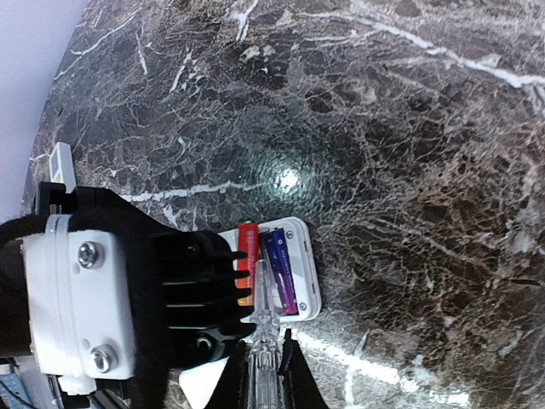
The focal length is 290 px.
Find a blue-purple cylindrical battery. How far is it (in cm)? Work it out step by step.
Location: (275, 238)
Edges: (273, 230), (290, 314)
Size in pixels = sqrt((290 - 273)^2 + (314 - 230)^2) = 86 px
Actual size ≈ 4.4 cm
Depth = focal length * actual size / size in pixels = 290 * 4.4 / 86 = 14.8 cm
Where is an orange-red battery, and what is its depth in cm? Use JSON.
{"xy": [249, 230], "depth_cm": 14.6}
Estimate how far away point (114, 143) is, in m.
0.260
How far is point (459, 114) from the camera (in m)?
0.120
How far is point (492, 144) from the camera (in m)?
0.110
